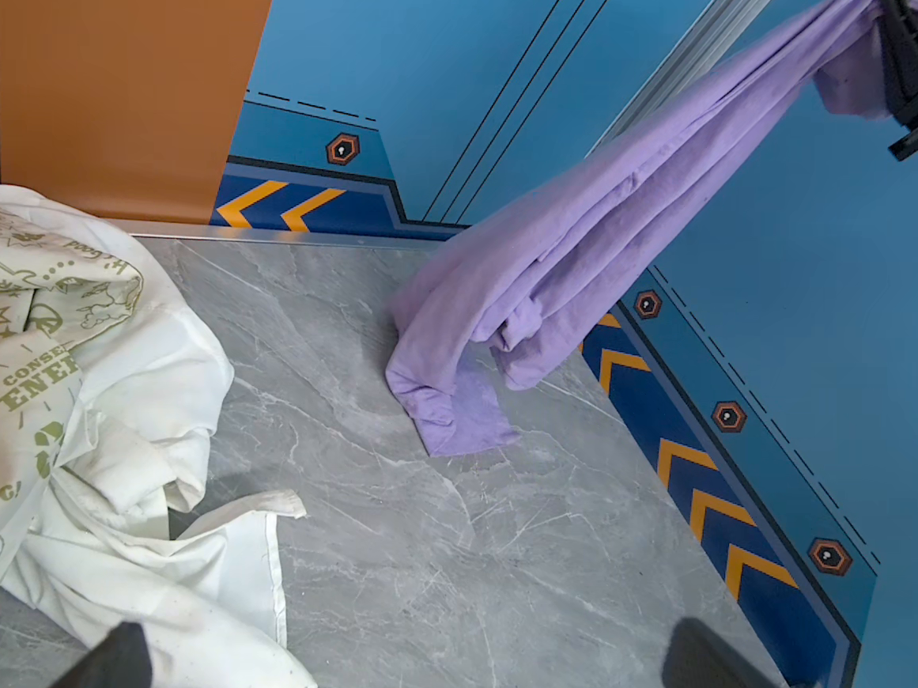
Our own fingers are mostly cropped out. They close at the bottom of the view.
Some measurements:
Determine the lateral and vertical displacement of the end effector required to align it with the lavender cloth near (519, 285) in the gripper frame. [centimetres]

Right: 10.6 cm and down: 9.1 cm

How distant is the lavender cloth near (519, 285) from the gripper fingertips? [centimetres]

About 44.1 cm

